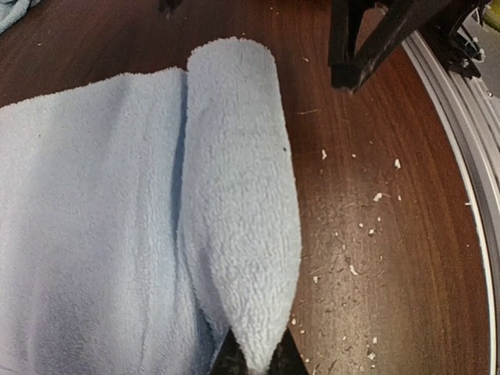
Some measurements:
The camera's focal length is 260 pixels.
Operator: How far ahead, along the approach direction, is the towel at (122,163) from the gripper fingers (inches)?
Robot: I'd say 2.2 in.
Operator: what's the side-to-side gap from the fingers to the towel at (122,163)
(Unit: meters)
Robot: Roughly 0.071 m to the left for the towel at (122,163).
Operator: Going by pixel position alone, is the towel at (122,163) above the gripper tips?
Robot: Yes.
